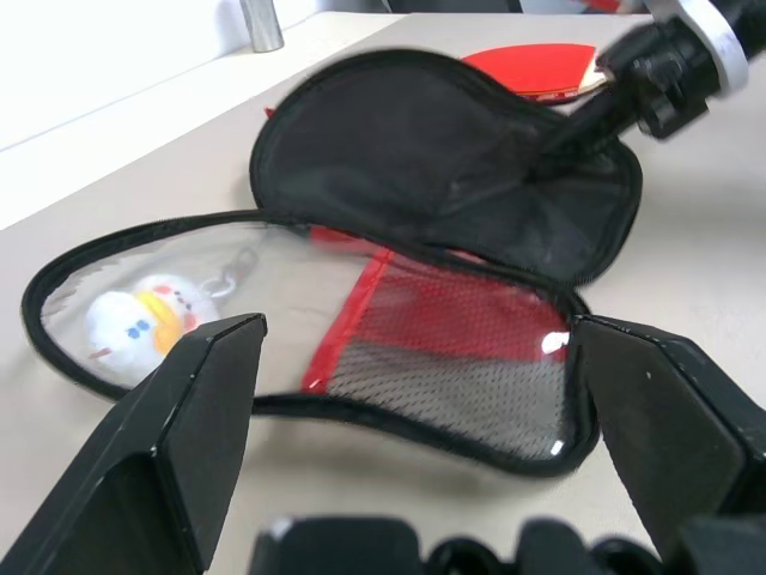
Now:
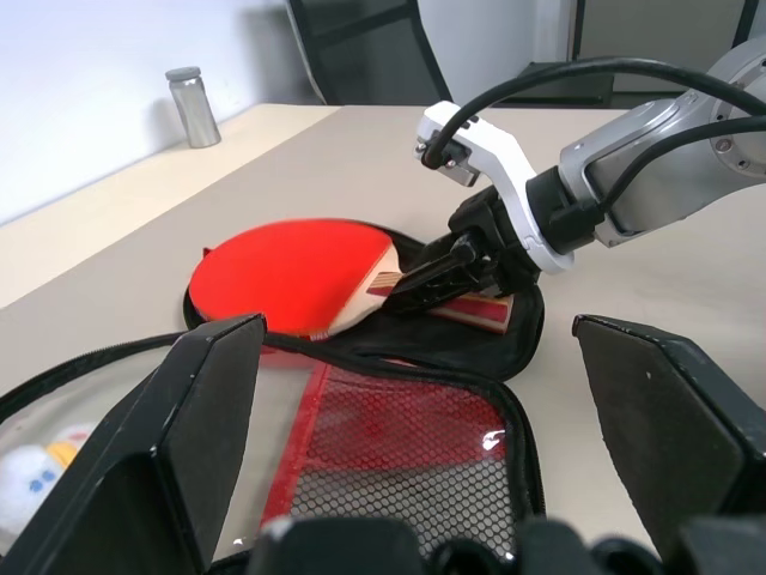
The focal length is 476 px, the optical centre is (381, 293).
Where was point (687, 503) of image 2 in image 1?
on the gripper
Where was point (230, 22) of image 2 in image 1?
out of view
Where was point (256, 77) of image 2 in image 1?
out of view
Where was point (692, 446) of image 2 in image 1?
on the gripper
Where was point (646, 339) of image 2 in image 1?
on the gripper
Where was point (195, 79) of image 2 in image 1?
out of view
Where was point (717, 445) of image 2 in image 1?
on the gripper
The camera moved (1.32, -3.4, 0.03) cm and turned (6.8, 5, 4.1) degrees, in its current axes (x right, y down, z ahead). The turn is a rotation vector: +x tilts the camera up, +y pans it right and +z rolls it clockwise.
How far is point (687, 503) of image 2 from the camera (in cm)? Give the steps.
Same point in image 1: it moves with the camera, so can't triangulate
Estimated depth ≈ 6.6 cm
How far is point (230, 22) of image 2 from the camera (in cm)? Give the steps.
Same point in image 1: out of view, so can't triangulate
Estimated depth ≈ 83.7 cm
